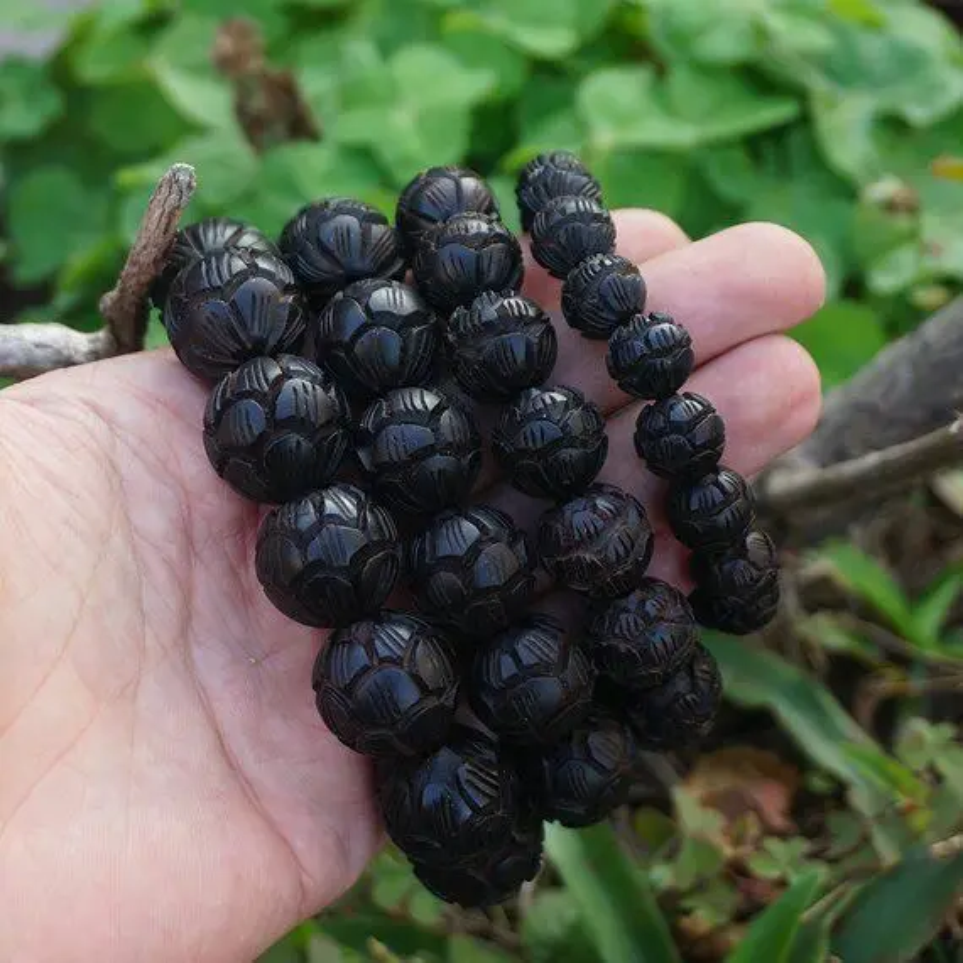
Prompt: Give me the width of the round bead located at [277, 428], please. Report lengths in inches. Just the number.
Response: 0.8

